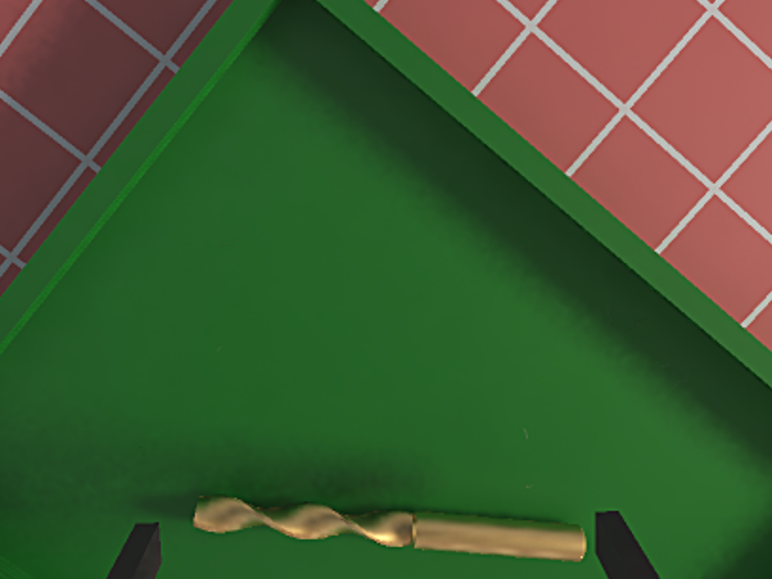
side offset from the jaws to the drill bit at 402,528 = Right by 0.2 in
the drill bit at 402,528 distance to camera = 7.1 in
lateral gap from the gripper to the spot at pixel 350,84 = Left by 0.2 in
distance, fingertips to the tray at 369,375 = 1.3 in
